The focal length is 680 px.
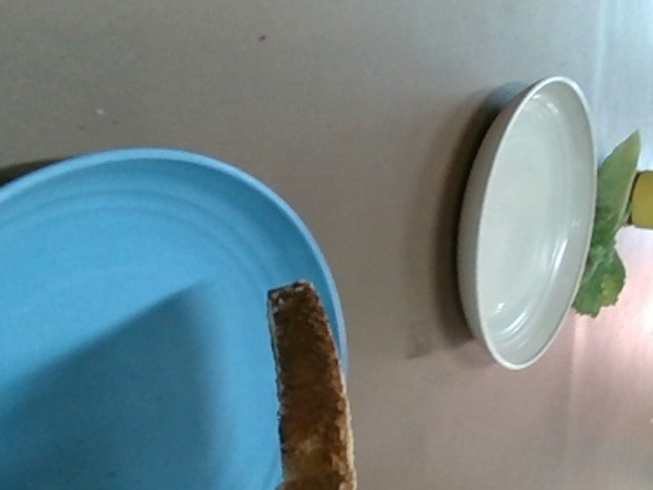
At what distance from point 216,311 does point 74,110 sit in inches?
3.45

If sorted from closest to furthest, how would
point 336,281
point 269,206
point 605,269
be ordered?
point 269,206 < point 336,281 < point 605,269

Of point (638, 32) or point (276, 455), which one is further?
point (638, 32)

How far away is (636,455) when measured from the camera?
39.27 inches

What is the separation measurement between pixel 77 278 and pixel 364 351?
181mm

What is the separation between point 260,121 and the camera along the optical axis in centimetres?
28.3

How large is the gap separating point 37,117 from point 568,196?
421 mm

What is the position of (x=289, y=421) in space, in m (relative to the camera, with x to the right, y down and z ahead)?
(-0.008, 0.037, 0.140)

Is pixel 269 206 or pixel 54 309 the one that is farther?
pixel 269 206

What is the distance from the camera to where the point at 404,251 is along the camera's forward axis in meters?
0.380

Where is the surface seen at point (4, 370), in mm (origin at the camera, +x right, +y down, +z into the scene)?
(-96, 38, 204)

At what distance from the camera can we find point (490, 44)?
42.5 centimetres

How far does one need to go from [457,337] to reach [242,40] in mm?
255

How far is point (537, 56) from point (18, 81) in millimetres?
371

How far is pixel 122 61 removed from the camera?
23.3 cm

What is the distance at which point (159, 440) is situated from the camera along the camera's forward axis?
0.248 meters

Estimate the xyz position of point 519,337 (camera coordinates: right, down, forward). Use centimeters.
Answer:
(14.8, 7.0, 50.2)

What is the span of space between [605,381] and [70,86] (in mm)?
718

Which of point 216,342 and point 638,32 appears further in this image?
point 638,32

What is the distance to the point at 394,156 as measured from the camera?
1.181 ft

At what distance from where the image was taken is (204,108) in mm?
260

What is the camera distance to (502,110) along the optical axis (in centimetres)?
44.8

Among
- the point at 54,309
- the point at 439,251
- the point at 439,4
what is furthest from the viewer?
the point at 439,251
